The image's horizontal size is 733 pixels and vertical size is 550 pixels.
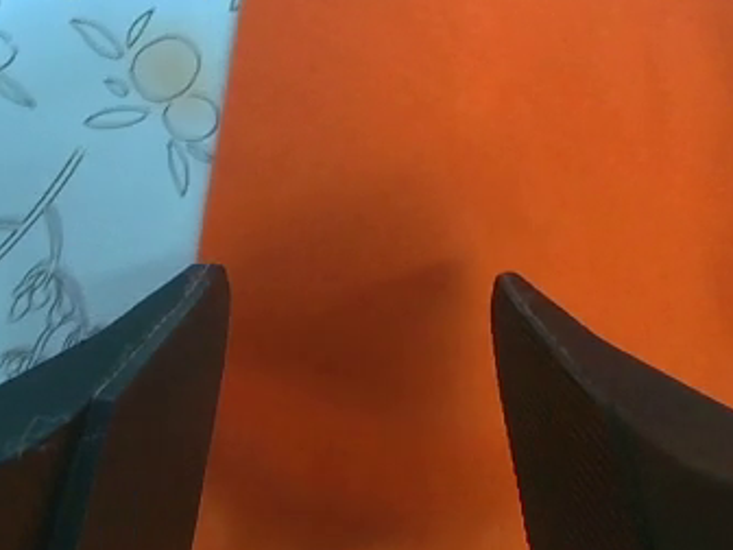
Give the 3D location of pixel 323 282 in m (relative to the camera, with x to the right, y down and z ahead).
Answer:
(-0.008, 0.001, 0.164)

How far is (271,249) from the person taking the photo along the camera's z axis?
0.16 metres

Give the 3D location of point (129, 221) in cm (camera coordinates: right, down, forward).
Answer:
(-4.4, -1.0, 15.8)

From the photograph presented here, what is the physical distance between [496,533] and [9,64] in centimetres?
12.9

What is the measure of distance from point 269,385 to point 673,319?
0.264ft

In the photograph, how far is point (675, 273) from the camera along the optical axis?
0.17 m

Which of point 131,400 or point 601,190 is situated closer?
point 131,400

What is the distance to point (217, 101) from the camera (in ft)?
0.51

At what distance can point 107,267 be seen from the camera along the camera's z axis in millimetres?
160

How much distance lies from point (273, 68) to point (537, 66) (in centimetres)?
4.9

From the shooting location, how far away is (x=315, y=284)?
16.4 centimetres

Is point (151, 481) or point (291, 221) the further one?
point (291, 221)

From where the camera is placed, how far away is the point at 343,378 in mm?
168

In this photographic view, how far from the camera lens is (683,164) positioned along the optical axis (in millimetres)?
165

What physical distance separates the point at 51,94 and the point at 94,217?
0.02 metres

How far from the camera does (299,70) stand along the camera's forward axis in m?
0.15

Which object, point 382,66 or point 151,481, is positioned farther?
point 382,66

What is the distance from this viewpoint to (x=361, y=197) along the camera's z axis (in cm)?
16.1

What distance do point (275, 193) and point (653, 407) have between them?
0.294 ft

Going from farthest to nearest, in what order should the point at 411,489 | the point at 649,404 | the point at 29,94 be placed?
the point at 411,489 → the point at 29,94 → the point at 649,404

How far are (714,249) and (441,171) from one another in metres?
0.06

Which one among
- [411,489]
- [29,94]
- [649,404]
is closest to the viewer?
[649,404]

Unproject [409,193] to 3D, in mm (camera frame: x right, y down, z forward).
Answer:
(8, -16, 162)
